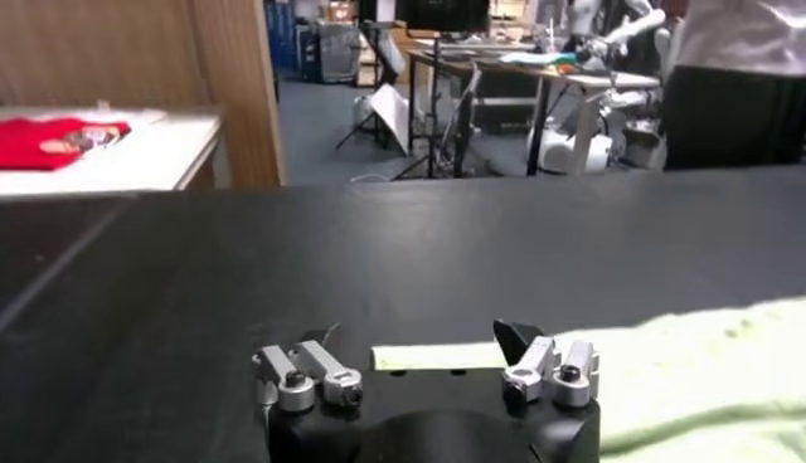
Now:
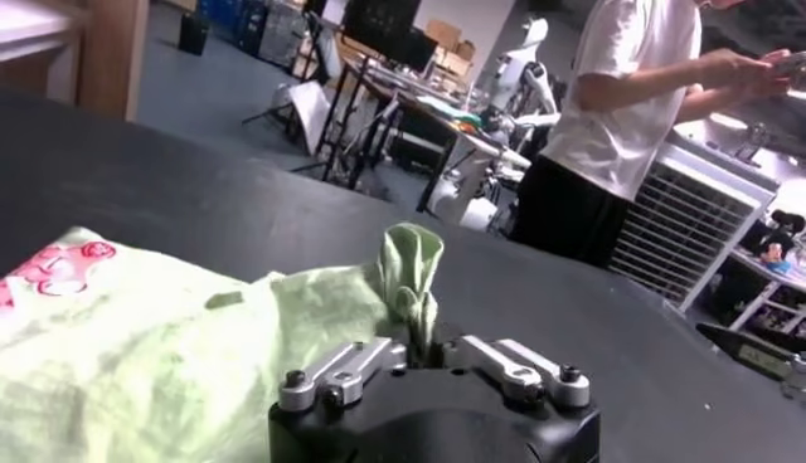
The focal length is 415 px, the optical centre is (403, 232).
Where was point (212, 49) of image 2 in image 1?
[284, 93]
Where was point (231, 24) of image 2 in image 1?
[289, 63]
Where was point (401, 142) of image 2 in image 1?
[485, 109]
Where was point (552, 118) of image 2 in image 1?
[650, 20]
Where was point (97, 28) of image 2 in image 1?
[232, 115]
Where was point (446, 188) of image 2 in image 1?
[550, 138]
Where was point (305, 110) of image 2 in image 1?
[388, 114]
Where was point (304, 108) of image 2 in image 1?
[386, 113]
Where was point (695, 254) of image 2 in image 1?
out of view
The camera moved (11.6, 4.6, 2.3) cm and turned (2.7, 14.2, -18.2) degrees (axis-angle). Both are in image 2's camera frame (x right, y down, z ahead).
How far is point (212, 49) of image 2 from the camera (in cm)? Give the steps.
Same point in image 1: (284, 93)
Lens distortion: small
Corrected for the turn = (284, 93) rotated by (-2.7, -14.2, 18.2) degrees = (220, 53)
Disparity in x = 220 - 212 = 8 px, too small to triangulate
Depth by eye ≈ 499.8 cm
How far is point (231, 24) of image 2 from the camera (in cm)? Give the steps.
Same point in image 1: (289, 63)
Lens distortion: small
Corrected for the turn = (289, 63) rotated by (-2.7, -14.2, 18.2) degrees = (236, 26)
Disparity in x = 236 - 231 = 5 px, too small to triangulate
Depth by eye ≈ 656.9 cm
